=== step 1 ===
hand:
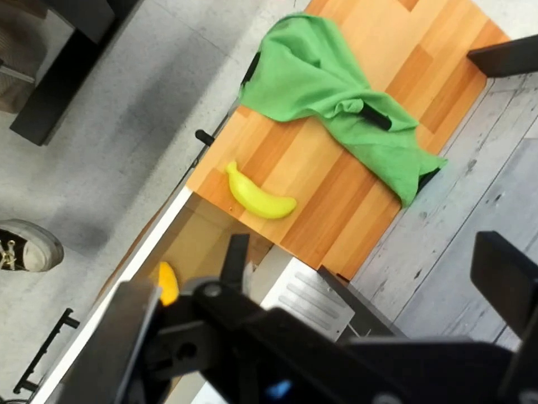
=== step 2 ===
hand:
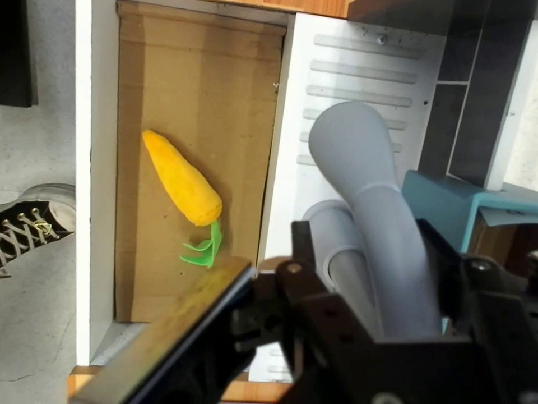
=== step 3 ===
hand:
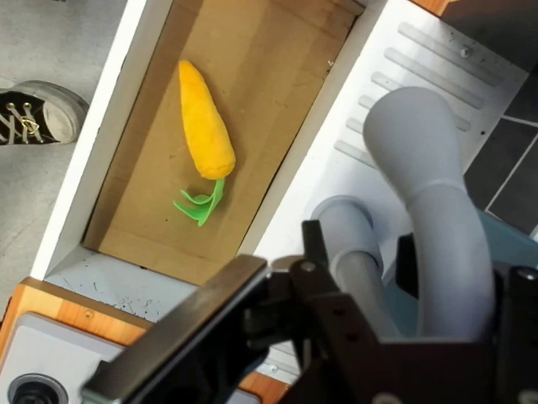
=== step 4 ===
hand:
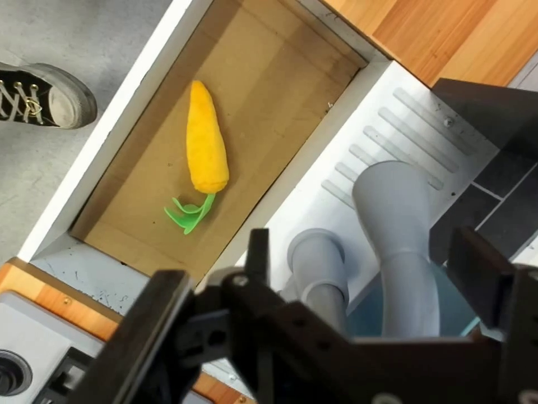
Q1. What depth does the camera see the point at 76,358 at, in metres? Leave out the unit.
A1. 0.377

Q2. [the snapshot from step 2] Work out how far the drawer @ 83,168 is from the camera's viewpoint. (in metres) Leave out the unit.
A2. 0.342

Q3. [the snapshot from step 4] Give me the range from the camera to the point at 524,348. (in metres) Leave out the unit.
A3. 0.079

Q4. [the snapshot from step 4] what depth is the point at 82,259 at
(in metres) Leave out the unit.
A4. 0.429

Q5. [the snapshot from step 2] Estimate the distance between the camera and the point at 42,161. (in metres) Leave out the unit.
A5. 0.892

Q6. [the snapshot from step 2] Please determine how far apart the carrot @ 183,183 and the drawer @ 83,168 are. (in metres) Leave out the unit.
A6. 0.086

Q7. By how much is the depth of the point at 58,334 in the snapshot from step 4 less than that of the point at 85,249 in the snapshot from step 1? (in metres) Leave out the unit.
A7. 0.654

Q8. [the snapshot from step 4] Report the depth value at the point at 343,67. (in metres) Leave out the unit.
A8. 0.407

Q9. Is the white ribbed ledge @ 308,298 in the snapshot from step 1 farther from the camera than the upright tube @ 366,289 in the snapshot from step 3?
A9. Yes.

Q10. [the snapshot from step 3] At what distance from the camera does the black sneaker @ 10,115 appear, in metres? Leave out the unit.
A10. 0.650

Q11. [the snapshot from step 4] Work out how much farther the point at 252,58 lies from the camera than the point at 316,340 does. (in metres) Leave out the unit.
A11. 0.311

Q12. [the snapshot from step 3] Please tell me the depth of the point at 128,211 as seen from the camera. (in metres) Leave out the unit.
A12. 0.418

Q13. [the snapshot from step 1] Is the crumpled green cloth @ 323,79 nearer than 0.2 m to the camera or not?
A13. No.

